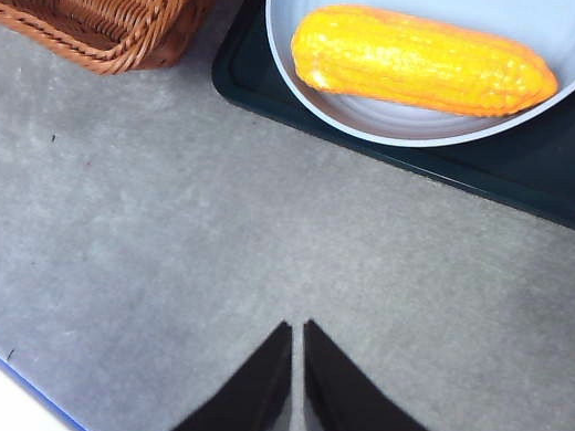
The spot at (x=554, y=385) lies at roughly 8.9 inches from the camera.
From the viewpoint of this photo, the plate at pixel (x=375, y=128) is 10.9 inches away.
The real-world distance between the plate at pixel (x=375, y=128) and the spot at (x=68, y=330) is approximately 9.3 inches.
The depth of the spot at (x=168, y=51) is 13.2 inches.
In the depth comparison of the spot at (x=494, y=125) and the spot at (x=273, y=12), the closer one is the spot at (x=494, y=125).
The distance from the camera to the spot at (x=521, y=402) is 9.0 inches.
